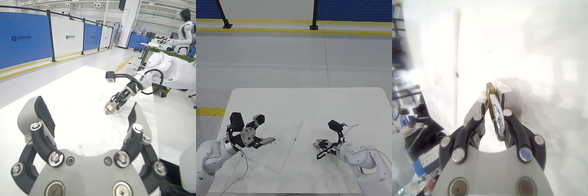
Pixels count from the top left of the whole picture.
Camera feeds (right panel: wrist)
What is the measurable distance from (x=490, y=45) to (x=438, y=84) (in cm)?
24.9

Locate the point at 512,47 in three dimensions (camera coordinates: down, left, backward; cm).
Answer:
(-6.1, -2.7, -10.3)

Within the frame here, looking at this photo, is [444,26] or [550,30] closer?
[550,30]

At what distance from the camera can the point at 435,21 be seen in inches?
7.68

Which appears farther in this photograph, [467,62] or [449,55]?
[449,55]

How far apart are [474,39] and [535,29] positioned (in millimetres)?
92

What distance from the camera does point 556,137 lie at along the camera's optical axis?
10.1cm

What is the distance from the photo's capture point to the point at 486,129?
0.638ft

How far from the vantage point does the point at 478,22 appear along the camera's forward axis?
4.78 inches

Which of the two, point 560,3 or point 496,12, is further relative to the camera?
point 496,12

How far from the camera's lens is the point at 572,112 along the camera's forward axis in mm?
83

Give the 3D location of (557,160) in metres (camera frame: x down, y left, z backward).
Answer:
(0.082, -0.088, -0.109)

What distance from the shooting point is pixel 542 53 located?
0.08 metres

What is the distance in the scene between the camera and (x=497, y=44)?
0.375 feet

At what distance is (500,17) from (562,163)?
0.20 m

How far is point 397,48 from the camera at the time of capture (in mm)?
2885

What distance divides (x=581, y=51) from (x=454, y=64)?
20.8 cm
